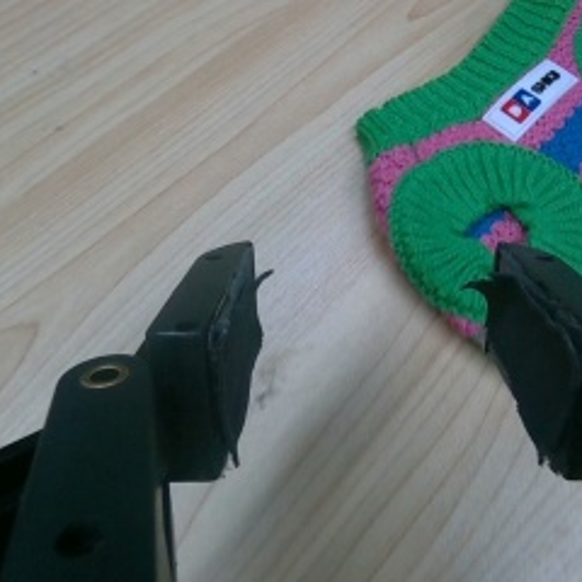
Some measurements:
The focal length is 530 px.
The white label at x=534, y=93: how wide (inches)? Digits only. 0.5
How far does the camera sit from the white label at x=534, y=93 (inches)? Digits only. 7.0
